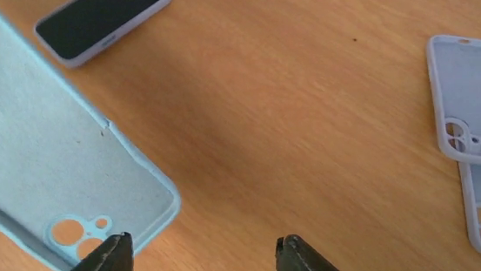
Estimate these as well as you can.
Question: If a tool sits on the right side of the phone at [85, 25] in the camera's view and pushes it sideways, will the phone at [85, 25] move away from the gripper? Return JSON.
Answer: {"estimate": "yes"}

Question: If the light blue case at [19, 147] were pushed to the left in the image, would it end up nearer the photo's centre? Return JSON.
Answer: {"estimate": "no"}

